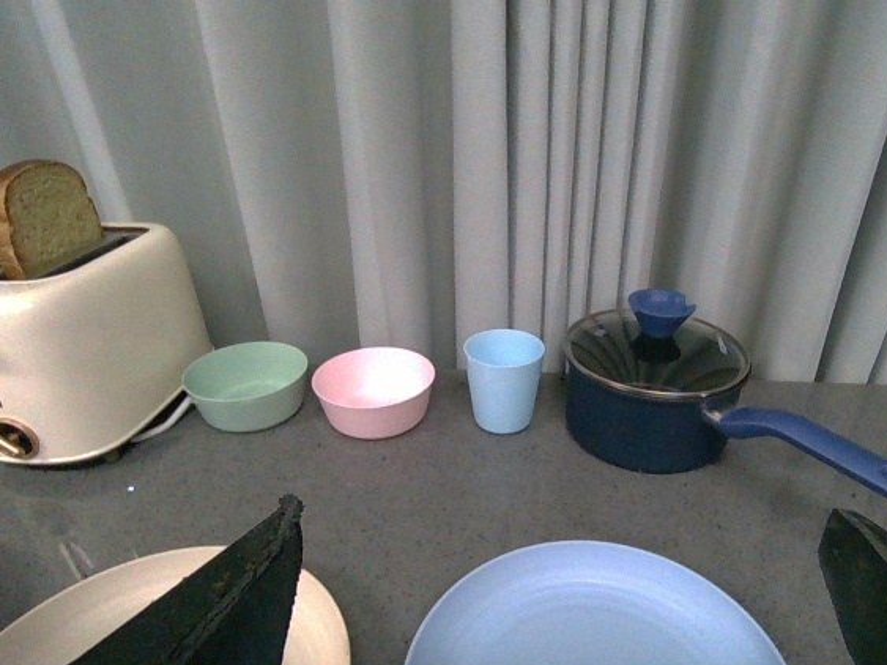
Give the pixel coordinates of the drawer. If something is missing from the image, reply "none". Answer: none
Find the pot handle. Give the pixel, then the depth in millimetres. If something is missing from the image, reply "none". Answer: 829,453, 441 mm
